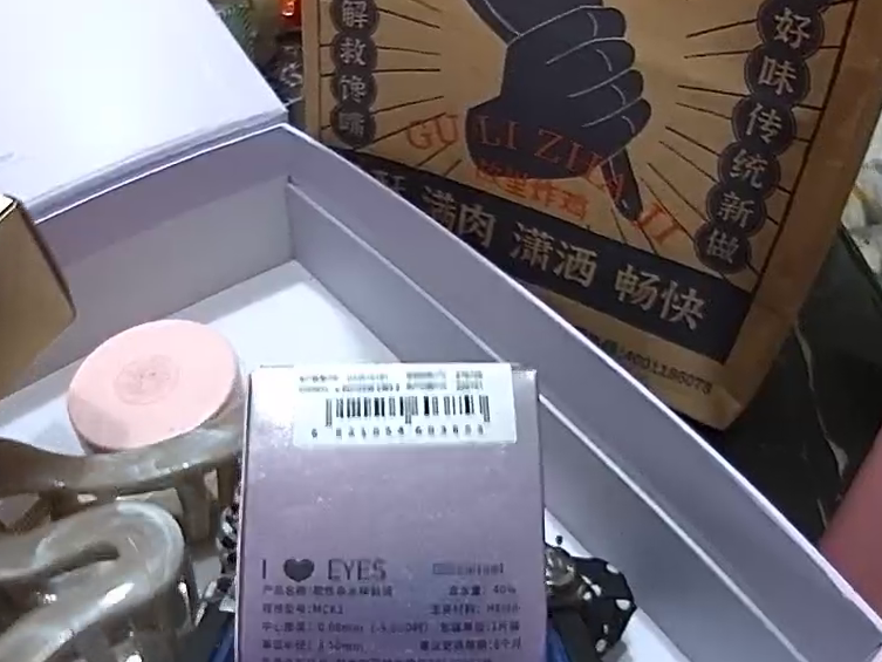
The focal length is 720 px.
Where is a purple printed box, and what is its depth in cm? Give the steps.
Location: (390, 555)
Endpoints: (238, 633), (545, 630)
Span in the image = sqrt((545 - 238)^2 + (633 - 630)^2) = 307 px
True span ≈ 4.8 cm
Distance from the camera = focal length * true span / span in the image = 720 * 4.8 / 307 = 11.3 cm
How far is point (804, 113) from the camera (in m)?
0.128
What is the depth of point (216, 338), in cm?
19.8
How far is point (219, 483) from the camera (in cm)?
15.7
